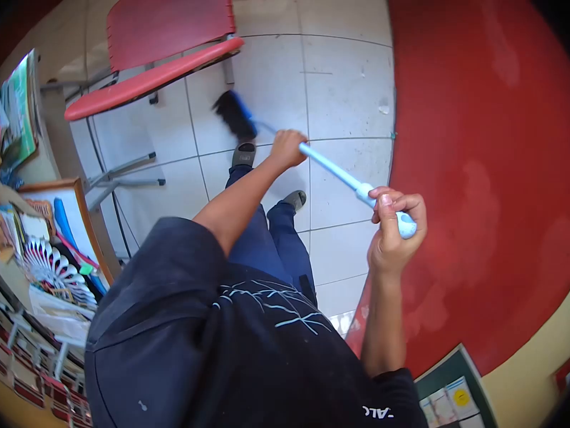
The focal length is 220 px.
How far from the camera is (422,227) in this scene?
0.779 feet

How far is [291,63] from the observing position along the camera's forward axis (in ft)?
3.02

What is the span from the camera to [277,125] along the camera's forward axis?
1.06 meters

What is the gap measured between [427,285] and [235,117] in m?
1.37

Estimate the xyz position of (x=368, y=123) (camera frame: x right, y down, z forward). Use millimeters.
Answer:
(503, -540, 1158)

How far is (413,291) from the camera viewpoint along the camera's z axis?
109.8 cm

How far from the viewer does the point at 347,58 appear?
94.0cm

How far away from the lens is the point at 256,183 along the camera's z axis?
42.3cm

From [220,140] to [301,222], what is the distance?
707mm

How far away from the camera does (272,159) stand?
1.549ft

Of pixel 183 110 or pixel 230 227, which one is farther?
pixel 183 110

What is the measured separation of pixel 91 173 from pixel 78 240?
0.75 metres

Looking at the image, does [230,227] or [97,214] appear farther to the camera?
[97,214]

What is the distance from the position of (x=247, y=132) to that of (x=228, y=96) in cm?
21.5

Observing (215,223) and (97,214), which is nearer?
(215,223)

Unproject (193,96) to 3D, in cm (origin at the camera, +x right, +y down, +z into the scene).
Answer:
(-44.0, -58.2, 89.8)

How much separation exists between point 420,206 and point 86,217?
0.72 metres

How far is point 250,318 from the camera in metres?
0.22

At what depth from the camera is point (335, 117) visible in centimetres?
111.0

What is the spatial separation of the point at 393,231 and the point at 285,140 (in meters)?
0.35

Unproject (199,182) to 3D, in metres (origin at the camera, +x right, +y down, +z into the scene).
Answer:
(-0.465, -0.175, 1.122)
